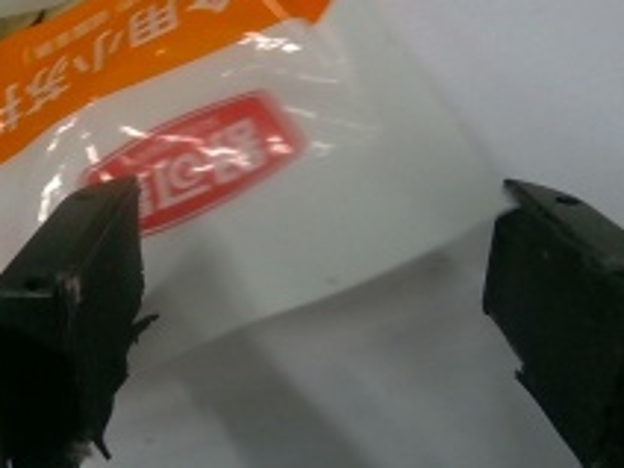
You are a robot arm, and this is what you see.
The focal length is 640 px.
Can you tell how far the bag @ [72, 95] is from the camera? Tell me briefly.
The range from the camera to the bag @ [72, 95] is 149 millimetres.
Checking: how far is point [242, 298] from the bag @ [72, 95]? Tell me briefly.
Straight-line distance, point [242, 298] to the bag @ [72, 95]: 70 millimetres.
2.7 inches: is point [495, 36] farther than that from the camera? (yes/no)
yes
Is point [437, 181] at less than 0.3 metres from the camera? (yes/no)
yes
